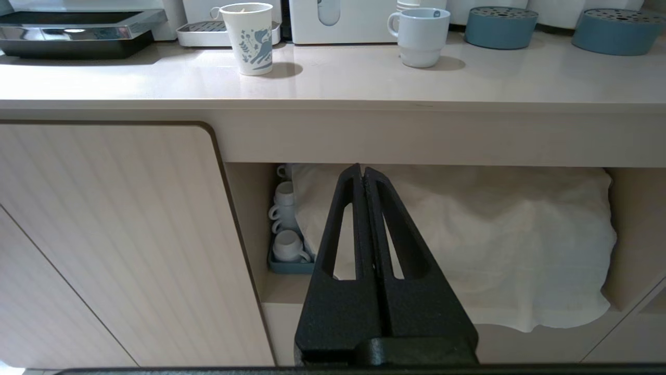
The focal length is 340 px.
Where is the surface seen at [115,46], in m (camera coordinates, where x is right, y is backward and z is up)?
(-0.374, -0.570, 0.243)

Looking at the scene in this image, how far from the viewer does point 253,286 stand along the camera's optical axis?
706 millimetres

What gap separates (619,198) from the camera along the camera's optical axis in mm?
749

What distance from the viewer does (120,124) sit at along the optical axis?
0.477 meters

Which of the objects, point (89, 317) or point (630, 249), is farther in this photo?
point (89, 317)

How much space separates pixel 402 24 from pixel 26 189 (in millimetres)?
669

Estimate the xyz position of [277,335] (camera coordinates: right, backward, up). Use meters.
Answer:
(-0.147, -0.856, -0.368)

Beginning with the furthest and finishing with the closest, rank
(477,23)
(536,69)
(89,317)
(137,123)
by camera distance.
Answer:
(89,317) > (477,23) > (536,69) > (137,123)

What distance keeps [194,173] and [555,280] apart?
76.9 cm

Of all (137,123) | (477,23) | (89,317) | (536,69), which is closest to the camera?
(137,123)

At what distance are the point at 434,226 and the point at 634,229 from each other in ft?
1.372

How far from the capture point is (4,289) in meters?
0.761

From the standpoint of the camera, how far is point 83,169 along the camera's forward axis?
525mm

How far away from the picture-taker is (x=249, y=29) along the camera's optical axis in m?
0.472

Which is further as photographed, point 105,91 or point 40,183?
point 40,183

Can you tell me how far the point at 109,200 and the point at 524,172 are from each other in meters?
0.842

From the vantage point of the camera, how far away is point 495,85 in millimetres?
482

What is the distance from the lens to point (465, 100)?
0.445 m

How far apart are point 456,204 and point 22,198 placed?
0.805m

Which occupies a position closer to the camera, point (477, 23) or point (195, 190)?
point (195, 190)

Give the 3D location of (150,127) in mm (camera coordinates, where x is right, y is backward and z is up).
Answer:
(-261, -474, 87)

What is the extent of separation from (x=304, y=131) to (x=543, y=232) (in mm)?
563

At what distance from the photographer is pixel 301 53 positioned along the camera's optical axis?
0.603m
